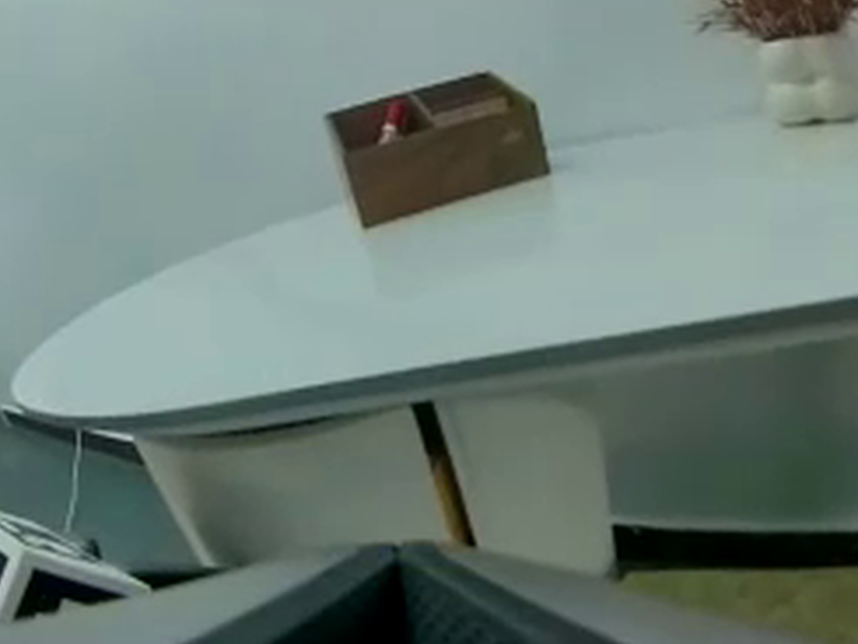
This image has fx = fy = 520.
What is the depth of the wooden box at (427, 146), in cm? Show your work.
Physical size ≈ 19.3 cm
Edge pixels: (345, 172), (536, 114)
Apparent size = √((536 - 345)² + (172 - 114)²) = 200 px
Depth = focal length · physical size / apparent size = 520 · 19.3 / 200 = 50.2 cm
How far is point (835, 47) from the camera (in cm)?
36.8
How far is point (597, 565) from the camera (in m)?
0.481
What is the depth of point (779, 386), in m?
0.621
